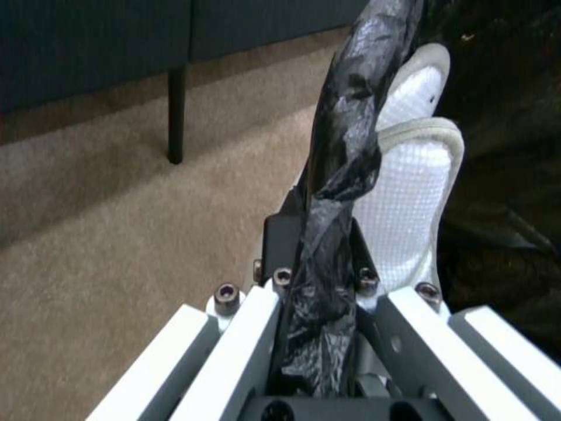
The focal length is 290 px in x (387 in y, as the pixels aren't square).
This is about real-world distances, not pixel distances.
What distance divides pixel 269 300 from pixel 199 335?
21 mm

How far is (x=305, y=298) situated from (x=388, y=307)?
0.02 m

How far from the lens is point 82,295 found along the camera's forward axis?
0.39 metres

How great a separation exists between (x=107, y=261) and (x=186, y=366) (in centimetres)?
42.1

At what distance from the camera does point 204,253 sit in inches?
18.86

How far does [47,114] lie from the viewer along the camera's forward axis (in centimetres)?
47.9

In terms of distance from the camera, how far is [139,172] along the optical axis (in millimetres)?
495

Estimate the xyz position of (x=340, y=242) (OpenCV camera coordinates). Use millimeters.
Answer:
(20, 9, 92)

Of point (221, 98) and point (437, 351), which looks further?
point (221, 98)

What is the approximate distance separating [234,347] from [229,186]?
0.49m

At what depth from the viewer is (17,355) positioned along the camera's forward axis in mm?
345

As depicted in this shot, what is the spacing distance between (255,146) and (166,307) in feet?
1.00

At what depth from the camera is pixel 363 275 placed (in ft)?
0.31

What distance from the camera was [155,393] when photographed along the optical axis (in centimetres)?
6.0

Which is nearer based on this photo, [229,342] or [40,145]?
[229,342]

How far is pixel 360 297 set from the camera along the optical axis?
9.2 cm

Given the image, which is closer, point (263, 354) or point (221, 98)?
point (263, 354)

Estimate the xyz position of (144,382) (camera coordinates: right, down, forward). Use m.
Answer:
(-0.030, 0.029, 0.062)

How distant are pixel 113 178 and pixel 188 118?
0.17m

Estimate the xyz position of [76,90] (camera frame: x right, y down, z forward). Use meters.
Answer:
(-0.207, -0.088, 0.292)

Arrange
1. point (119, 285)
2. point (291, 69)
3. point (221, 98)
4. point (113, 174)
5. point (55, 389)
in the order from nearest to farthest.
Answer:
point (55, 389), point (119, 285), point (113, 174), point (221, 98), point (291, 69)

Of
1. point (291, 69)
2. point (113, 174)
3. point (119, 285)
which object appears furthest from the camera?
point (291, 69)

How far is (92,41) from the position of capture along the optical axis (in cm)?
27.3
